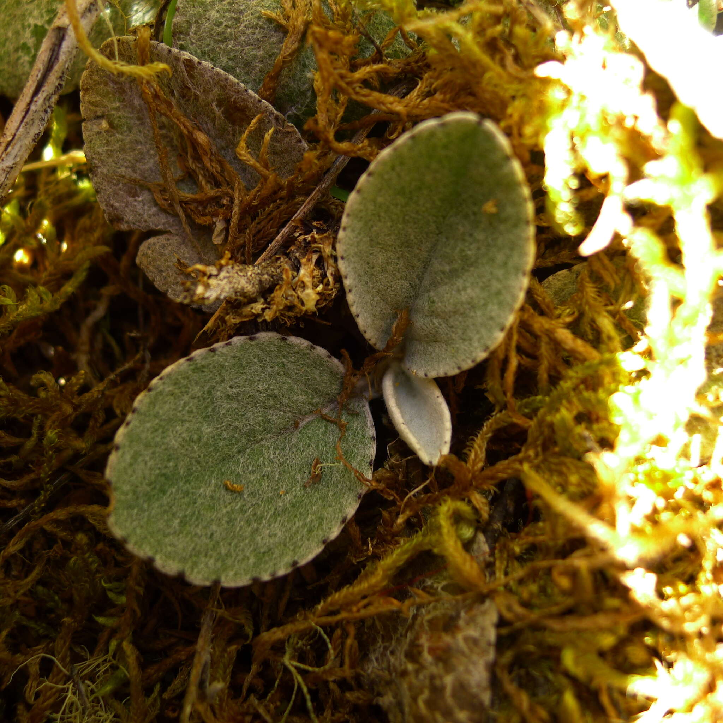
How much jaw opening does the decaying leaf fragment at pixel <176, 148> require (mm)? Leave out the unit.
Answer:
26
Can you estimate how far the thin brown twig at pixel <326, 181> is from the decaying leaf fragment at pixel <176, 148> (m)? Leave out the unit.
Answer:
0.021
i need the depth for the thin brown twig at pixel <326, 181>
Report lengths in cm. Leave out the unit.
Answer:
9.4
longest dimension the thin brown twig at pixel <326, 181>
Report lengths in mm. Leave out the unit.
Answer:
30
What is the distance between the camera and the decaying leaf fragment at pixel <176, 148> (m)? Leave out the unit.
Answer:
0.097
